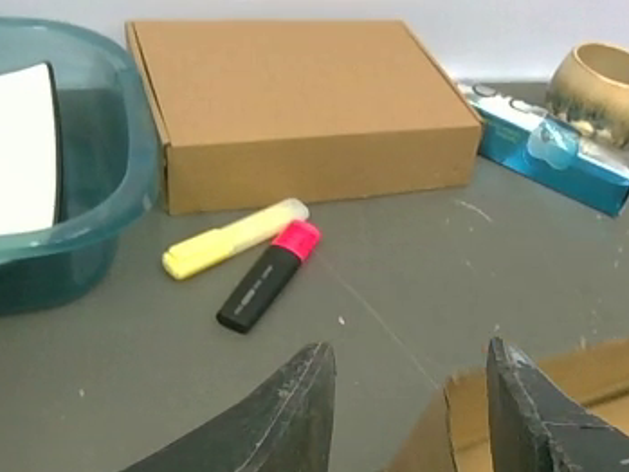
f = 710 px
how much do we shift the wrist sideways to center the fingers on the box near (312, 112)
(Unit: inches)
3.0 in left.
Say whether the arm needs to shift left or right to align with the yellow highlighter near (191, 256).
Left.
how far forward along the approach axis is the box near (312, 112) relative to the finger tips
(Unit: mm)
About 366 mm.
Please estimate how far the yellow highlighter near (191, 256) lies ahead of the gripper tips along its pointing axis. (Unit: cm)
About 23.2 cm.
